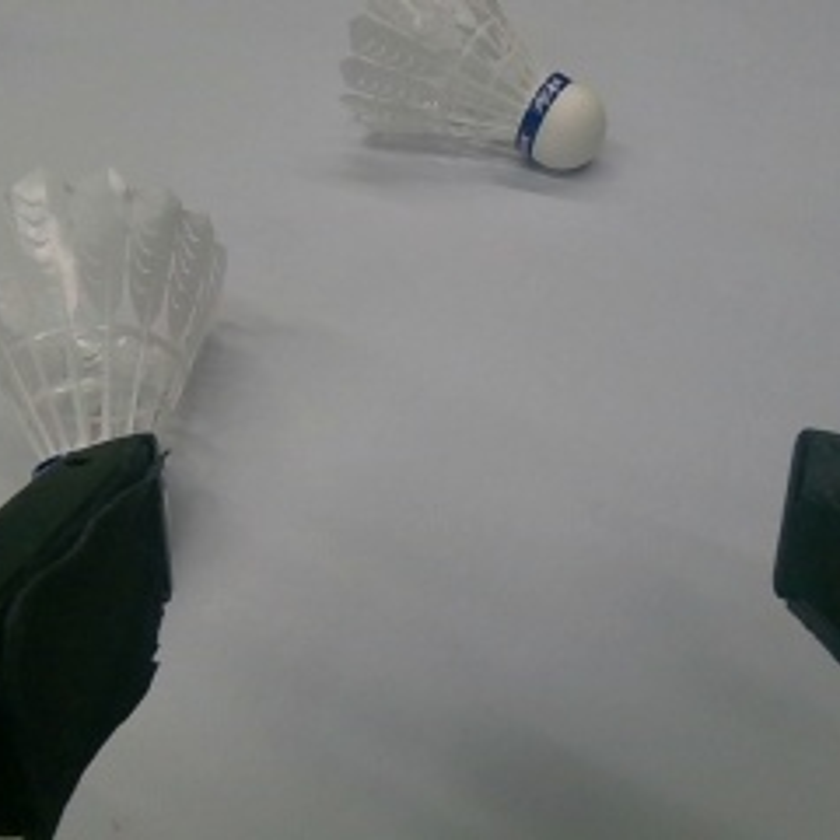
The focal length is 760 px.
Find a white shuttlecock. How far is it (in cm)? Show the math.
Pixel: (442, 78)
Edges: (352, 49), (598, 101)
Size in pixels = sqrt((598 - 352)^2 + (101 - 49)^2) = 251 px
Real size ≈ 7.7 cm
Distance = focal length * real size / size in pixels = 760 * 7.7 / 251 = 23.3 cm
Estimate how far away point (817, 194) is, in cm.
22.8
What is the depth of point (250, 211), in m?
0.245
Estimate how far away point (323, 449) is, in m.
0.178
